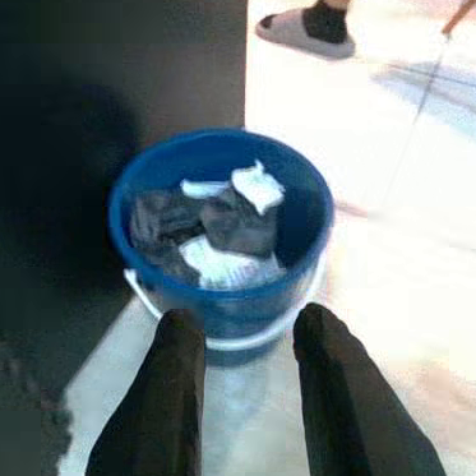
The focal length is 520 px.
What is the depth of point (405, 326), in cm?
86.7
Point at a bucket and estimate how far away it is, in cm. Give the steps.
Location: (243, 322)
Edges: (125, 168), (315, 293)
Size in the image = sqrt((315 - 125)^2 + (293 - 168)^2) = 227 px
Real size: about 30.4 cm
Depth = focal length * real size / size in the image = 520 * 30.4 / 227 = 69.6 cm
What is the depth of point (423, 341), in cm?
85.0
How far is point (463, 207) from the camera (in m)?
1.01
